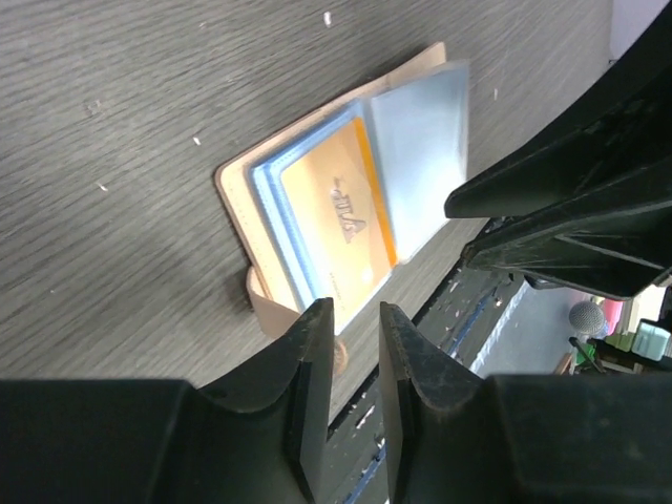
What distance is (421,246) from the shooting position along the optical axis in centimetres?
26.8

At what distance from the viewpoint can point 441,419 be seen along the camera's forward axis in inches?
1.68

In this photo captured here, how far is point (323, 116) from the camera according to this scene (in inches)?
7.69

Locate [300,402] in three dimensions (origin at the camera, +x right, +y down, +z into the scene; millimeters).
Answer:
(-5, 24, 72)

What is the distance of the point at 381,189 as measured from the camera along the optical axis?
8.94 inches

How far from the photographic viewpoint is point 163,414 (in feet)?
0.109

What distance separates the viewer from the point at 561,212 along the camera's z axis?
167 millimetres

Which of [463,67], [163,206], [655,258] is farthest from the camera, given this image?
[463,67]

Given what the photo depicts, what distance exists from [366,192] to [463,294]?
0.180 m

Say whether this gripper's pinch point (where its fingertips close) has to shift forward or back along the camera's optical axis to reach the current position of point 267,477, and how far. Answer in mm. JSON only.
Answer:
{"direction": "back", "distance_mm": 92}

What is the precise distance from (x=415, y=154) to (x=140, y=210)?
0.481 feet

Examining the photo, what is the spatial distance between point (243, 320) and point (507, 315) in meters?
0.338

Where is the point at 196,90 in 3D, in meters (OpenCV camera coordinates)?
(-0.046, -0.053, 0.152)

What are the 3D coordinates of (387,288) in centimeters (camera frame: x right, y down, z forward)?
(3.1, 2.2, 27.0)

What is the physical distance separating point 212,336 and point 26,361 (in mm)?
61

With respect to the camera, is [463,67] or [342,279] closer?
[342,279]

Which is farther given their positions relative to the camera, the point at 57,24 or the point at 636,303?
the point at 636,303

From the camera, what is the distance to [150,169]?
0.480 feet

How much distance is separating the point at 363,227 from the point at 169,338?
101 millimetres

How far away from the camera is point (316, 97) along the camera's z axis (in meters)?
0.194

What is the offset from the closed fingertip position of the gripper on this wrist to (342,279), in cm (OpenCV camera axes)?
(-0.2, -0.6, 6.7)

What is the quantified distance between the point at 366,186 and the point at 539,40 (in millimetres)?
267

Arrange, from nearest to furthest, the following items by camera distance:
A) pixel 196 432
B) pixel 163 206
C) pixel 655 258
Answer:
1. pixel 196 432
2. pixel 163 206
3. pixel 655 258

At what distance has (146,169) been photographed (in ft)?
0.476

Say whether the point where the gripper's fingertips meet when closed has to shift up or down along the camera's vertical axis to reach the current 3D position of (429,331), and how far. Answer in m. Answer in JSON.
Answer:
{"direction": "down", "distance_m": 0.039}

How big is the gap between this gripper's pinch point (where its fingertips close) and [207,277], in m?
0.058
